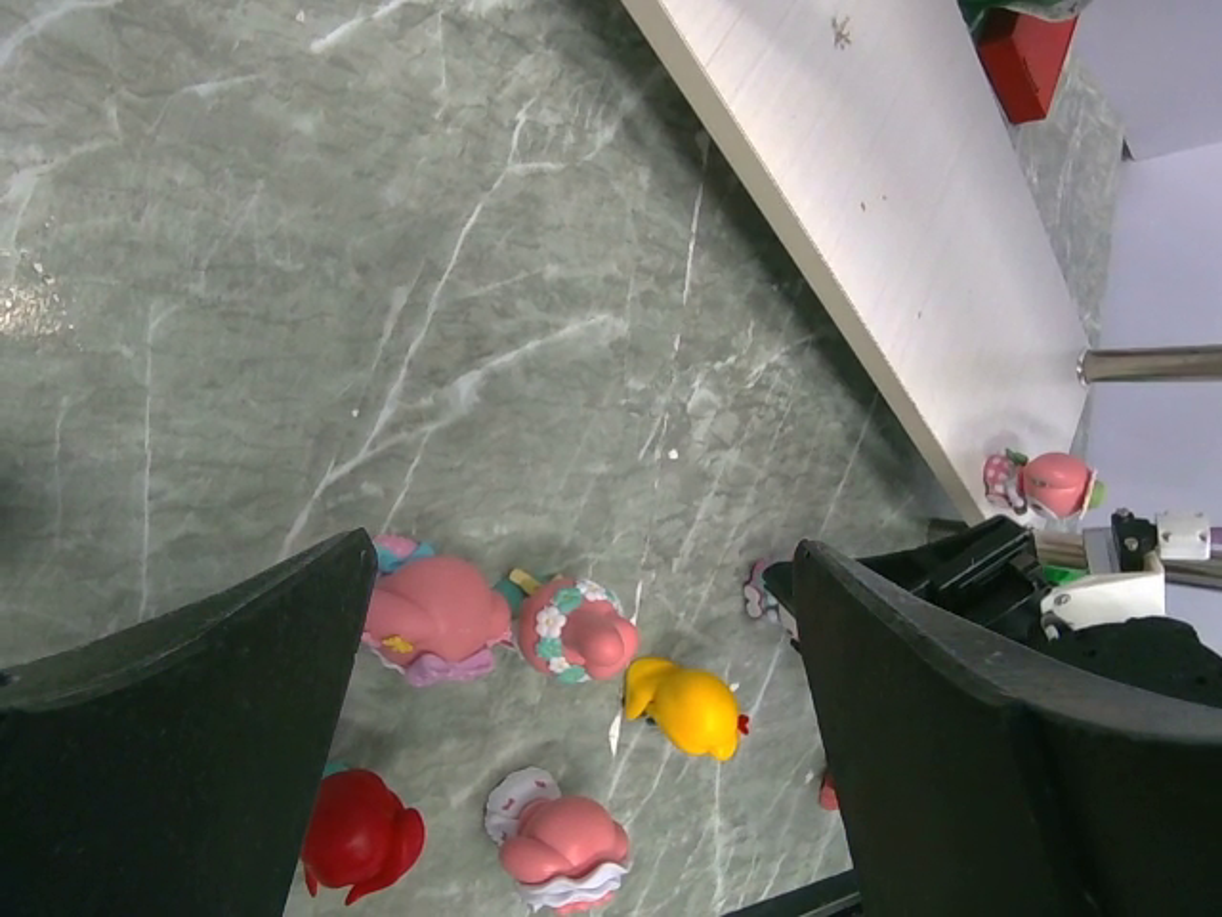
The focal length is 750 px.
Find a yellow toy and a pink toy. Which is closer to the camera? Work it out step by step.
Yellow toy: pixel (690, 702), depth ≈ 33.9 cm
Pink toy: pixel (562, 845), depth ≈ 28.9 cm
Depths: 28.9 < 33.9
Closer: pink toy
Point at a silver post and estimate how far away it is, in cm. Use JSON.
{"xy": [1156, 363], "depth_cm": 52.6}
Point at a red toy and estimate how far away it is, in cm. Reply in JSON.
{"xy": [363, 839], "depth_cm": 23.6}
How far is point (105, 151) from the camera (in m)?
0.22
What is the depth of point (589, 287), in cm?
34.1
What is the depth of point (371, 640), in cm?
23.7
